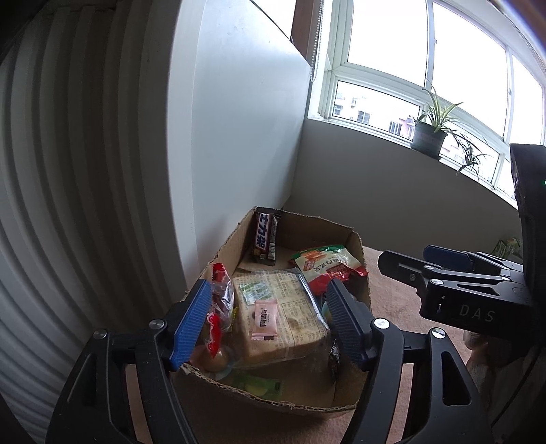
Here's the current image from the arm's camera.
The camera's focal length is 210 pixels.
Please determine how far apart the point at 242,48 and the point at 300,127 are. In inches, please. Around 20.1 inches, point to point.
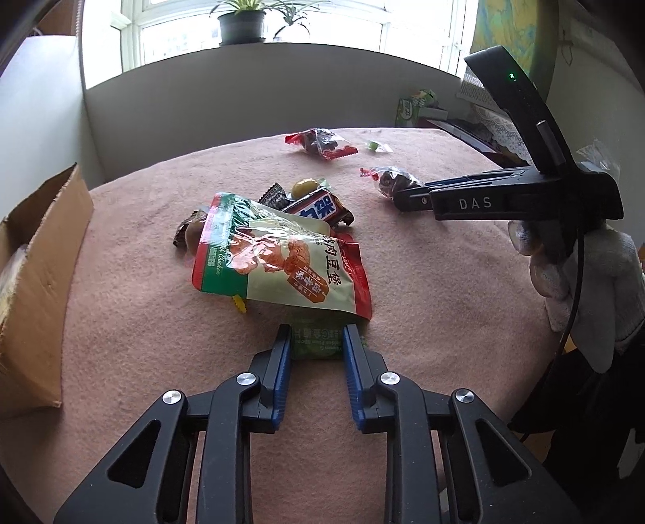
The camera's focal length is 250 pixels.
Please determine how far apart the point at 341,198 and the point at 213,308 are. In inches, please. Around 5.9 inches, point to point.
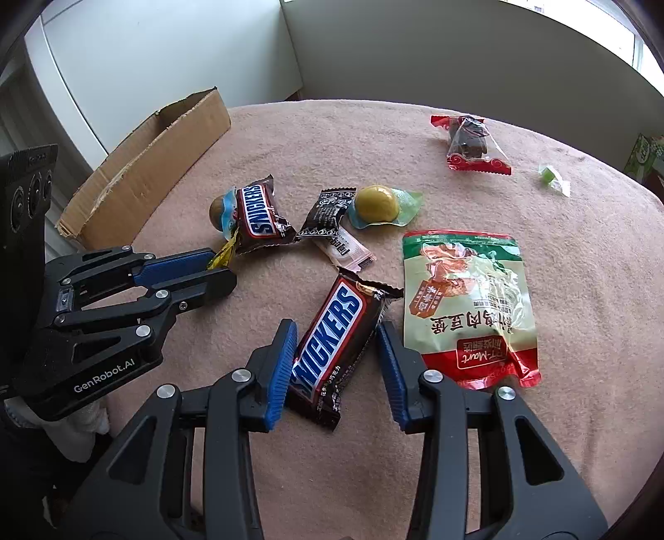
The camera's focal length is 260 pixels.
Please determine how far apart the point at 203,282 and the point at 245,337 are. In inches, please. Around 1.5 inches, point to point.
